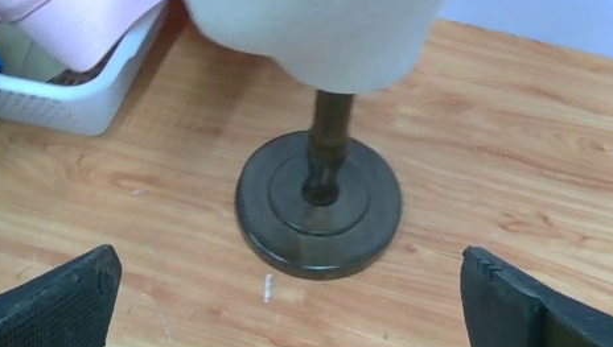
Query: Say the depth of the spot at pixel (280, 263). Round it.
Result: 49 cm
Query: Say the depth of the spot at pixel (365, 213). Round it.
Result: 51 cm
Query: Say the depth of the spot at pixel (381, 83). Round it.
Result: 35 cm
